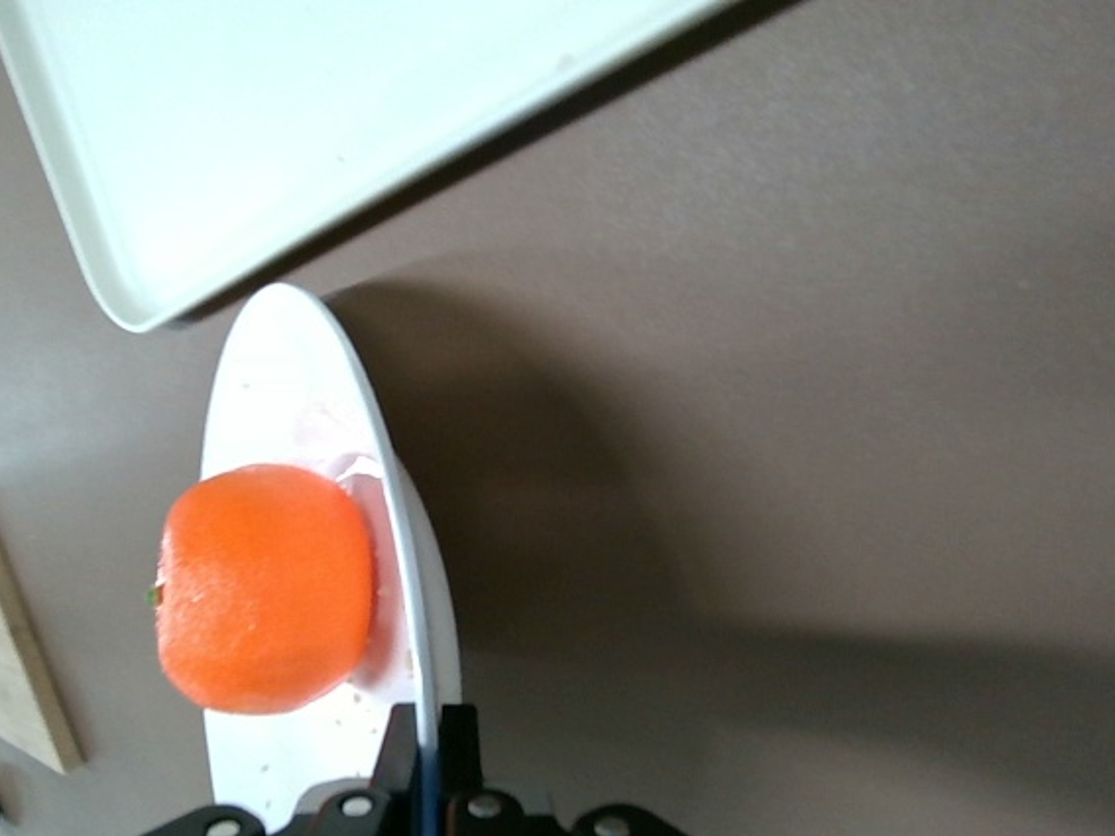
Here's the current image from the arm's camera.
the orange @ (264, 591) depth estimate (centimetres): 18.4
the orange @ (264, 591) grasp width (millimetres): 54
